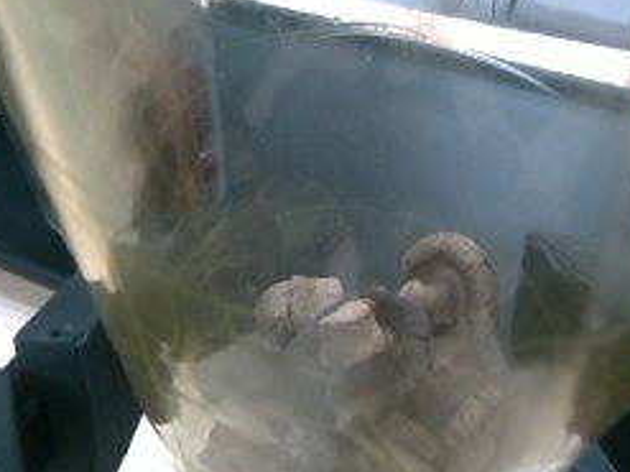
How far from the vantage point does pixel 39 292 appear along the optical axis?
0.185m

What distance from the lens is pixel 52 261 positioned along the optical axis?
18.1 cm

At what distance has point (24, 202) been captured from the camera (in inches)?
7.82

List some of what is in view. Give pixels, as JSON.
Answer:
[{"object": "jar", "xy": [337, 243]}]

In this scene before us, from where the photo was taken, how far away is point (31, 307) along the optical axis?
0.593ft
